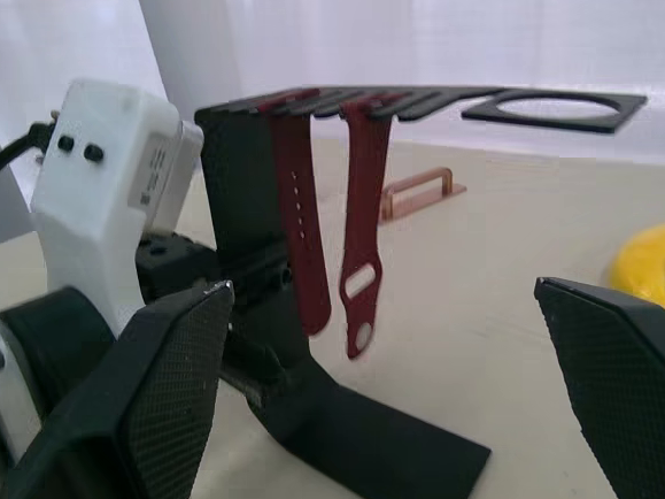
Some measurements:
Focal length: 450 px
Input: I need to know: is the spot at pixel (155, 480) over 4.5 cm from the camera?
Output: yes
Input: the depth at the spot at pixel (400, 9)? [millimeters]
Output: ~731 mm
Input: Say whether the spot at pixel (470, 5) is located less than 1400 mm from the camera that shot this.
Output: yes
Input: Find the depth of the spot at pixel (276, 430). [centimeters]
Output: ~23.6 cm
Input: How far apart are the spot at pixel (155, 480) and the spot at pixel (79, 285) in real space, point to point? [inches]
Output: ~3.7 in
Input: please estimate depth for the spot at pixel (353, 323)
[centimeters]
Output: ~19.2 cm
